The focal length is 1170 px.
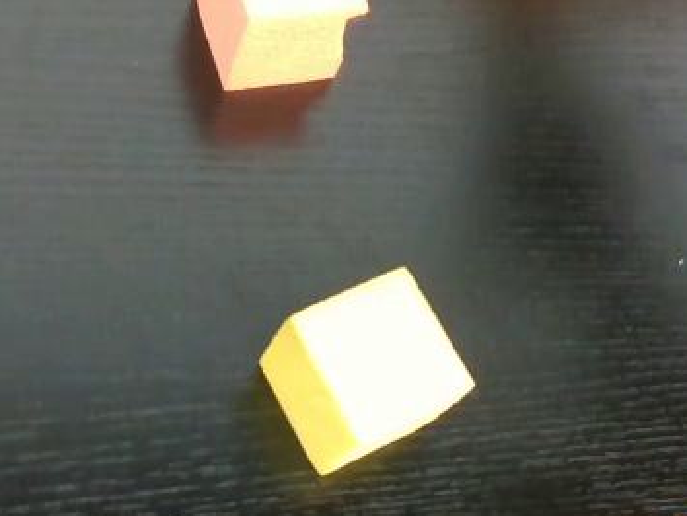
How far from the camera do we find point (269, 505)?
1.012 feet

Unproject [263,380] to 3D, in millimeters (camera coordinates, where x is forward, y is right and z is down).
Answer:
(324, -22, 34)

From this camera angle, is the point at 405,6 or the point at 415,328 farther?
the point at 405,6

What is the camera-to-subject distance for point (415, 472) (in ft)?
1.068

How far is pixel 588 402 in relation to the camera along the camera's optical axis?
353mm

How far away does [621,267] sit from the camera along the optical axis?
378 millimetres

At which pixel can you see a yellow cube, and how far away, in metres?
[368,368], 0.295 metres

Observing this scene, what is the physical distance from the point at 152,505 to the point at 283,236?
0.091 m

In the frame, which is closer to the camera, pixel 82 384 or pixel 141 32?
pixel 82 384

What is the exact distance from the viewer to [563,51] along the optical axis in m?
0.411

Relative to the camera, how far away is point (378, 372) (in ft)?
0.971

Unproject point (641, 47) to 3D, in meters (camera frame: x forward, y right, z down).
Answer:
(0.422, 0.104, -0.073)

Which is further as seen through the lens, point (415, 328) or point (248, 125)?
point (248, 125)

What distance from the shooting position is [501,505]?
1.079 feet

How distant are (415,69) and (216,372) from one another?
0.424ft

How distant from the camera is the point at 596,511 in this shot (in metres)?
0.337

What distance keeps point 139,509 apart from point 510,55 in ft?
0.662

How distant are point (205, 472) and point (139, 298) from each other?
53 millimetres
